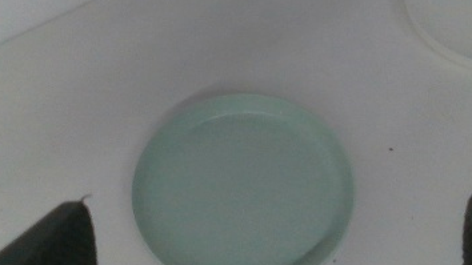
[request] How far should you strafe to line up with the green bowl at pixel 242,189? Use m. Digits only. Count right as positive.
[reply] -0.018
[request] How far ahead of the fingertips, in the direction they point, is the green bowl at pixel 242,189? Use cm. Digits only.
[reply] 36.7
